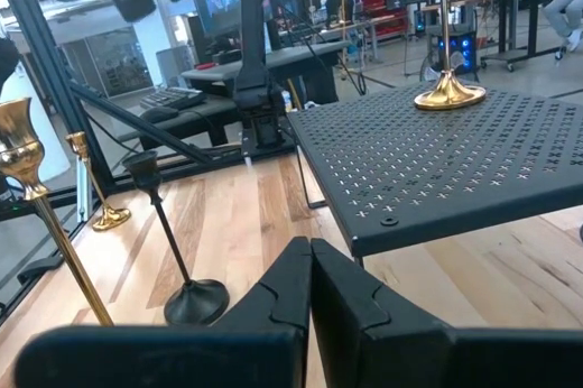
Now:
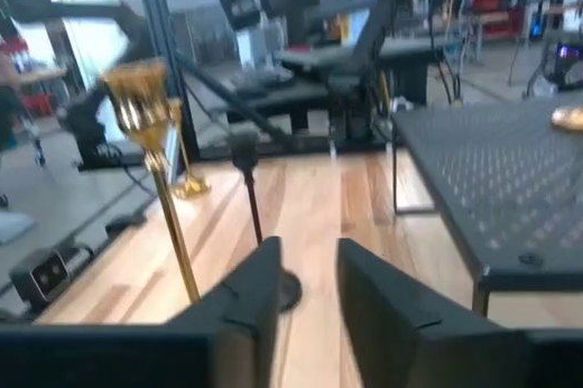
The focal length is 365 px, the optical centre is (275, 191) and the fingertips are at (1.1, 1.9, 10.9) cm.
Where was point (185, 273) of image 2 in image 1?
[97, 307]
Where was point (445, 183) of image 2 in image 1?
[328, 172]
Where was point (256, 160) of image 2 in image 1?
[163, 179]
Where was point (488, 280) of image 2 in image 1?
[357, 247]
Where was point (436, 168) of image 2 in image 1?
[321, 160]
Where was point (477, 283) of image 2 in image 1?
[351, 252]
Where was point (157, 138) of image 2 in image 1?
[33, 169]
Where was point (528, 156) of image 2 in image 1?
[402, 136]
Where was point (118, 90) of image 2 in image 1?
out of view
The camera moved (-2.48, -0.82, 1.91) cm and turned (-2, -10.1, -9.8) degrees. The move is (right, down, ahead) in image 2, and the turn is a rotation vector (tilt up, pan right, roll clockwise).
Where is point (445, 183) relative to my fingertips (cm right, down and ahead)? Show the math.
Same point in image 1: (328, 172)
Lens distortion: small
With the camera's turn undone = (328, 172) rotated by (2, 10.1, 9.8) degrees = (400, 174)
Shift in x = 400 - 445 = -45 px
Pixels from centre = 400 - 275 = 125 px
Depth = (focal length * move right - pixels from centre * move ahead) / shift = (365 * (-2.48) - 125 * 1.91) / (-45) = (-905.2 - 238.75) / (-45) = -1143.95 / (-45) = 25.4 cm
Right of the camera = (x - centre x) * depth / focal length = (445 - 275) * 25.4 / 365 = 11.8 cm
Down from the camera = (y - centre y) * depth / focal length = (183 - 191) * 25.4 / 365 = -0.6 cm
From the fingertips = (right, down, depth) - fingertips = (11.8, -0.6, 25.4) - (1.1, 1.9, 10.9) = (10.7, -2.5, 14.5) cm
Would the fingertips close on that exact spot? no
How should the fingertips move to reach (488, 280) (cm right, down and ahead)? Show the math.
Same point in image 1: (357, 247)
Lens distortion: small
With the camera's turn undone = (357, 247) rotated by (2, 10.1, 9.8) degrees = (417, 256)
Shift in x = 417 - 488 = -71 px
Pixels from centre = 417 - 275 = 142 px
Depth = (focal length * move right - pixels from centre * move ahead) / shift = (365 * (-2.48) - 142 * 1.91) / (-71) = (-905.2 - 271.22) / (-71) = -1176.42 / (-71) = 16.6 cm
Right of the camera = (x - centre x) * depth / focal length = (488 - 275) * 16.6 / 365 = 9.7 cm
Down from the camera = (y - centre y) * depth / focal length = (280 - 191) * 16.6 / 365 = 4.0 cm
From the fingertips = (right, down, depth) - fingertips = (9.7, 4.0, 16.6) - (1.1, 1.9, 10.9) = (8.6, 2.1, 5.7) cm
Would the fingertips close on that exact spot? no
